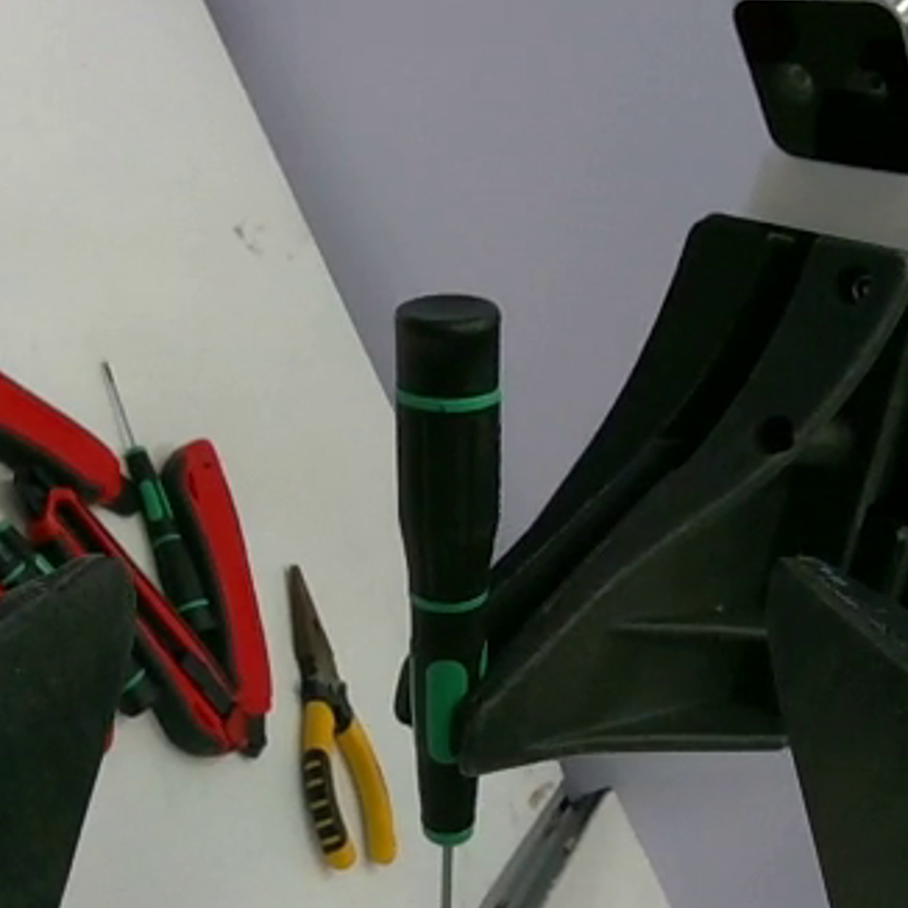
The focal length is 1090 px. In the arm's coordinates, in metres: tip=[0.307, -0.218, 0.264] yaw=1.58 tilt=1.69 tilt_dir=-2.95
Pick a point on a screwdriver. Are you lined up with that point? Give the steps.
Screwdriver: at (447, 502)
Going straight down, the gripper lands: left of the picture
Offset right in the picture: about -0.003 m
Offset up in the picture: about 0.012 m
Picture right, in the arm's axes = (cos(yaw), sin(yaw)) = (cos(1.58), sin(1.58)) = (-0.009, 1.000)
Picture up, in the arm's axes = (-sin(yaw), cos(yaw)) = (-1.000, -0.009)
Move = offset right * picture right + offset up * picture up = -0.003 * (-0.009, 1.000) + 0.012 * (-1.000, -0.009) = (-0.012, -0.003) m
Target = tip + move = (0.307, -0.218) + (-0.012, -0.003) = (0.295, -0.221) m
Distance to move = sqrt((-0.012)^2 + (-0.003)^2) = 0.012 m
Lined up (within 0.02 m)? 0.012 < 0.02, so yes
